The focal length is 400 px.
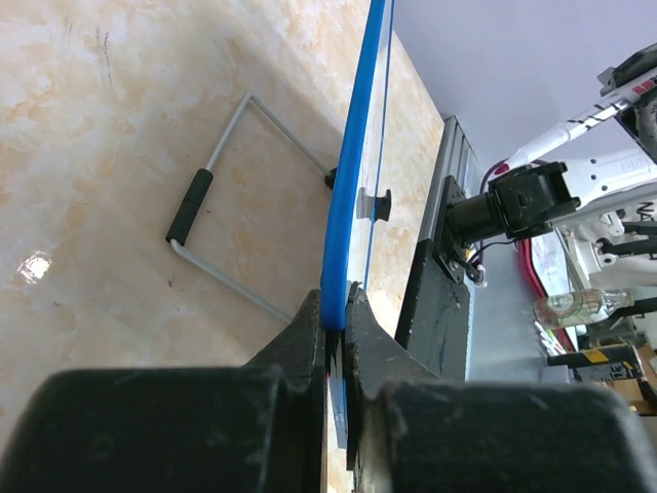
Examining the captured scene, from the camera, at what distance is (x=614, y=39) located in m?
0.63

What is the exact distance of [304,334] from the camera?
3.87 inches

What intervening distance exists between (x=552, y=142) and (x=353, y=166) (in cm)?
12.3

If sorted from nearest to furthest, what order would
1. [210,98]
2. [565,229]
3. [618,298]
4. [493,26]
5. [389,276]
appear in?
[210,98] → [389,276] → [493,26] → [618,298] → [565,229]

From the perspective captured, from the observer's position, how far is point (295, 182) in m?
0.33

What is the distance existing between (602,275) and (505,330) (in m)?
1.08

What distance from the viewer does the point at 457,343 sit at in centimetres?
47.6

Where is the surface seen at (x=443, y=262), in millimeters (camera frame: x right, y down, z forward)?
(139, 19, 507)

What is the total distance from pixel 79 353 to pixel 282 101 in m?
0.26

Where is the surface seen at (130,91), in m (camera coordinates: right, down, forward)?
(-0.117, -0.089, 0.229)

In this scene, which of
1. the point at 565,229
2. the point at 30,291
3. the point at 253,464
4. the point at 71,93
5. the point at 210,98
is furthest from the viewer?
the point at 565,229

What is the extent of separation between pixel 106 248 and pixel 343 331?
14.8 centimetres

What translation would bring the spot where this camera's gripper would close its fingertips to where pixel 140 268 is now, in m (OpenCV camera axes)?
(-0.100, -0.008, 0.055)

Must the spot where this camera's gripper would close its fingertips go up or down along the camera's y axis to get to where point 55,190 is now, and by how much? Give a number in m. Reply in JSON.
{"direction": "up", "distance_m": 0.045}

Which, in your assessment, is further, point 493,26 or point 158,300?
point 493,26

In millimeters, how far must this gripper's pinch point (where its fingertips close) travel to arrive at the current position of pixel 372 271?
237

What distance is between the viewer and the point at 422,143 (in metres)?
0.61

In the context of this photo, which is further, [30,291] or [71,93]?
[71,93]

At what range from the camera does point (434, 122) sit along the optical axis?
69.6 cm

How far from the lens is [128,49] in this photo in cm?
23.6

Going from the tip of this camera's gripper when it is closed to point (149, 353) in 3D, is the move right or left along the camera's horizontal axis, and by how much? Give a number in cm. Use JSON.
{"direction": "left", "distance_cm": 9.1}

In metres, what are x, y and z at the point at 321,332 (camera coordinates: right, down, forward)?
(-0.003, 0.021, 0.099)

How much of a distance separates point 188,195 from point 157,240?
0.04 meters

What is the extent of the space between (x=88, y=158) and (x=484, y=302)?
555 mm

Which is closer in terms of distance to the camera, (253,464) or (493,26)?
(253,464)

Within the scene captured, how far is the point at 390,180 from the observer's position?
1.574 ft

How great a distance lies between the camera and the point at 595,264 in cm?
144.8
